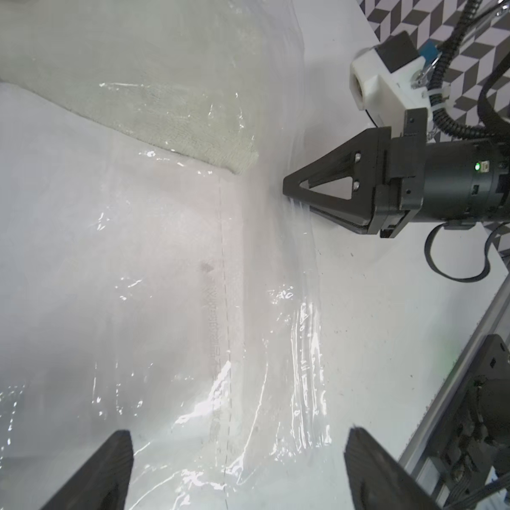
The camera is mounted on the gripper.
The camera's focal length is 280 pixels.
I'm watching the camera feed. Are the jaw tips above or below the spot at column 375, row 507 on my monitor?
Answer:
Above.
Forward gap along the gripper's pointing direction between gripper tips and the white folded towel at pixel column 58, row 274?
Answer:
72 millimeters.
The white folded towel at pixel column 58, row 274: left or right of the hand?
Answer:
Left.
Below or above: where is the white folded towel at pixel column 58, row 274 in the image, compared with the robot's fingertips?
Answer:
Above.
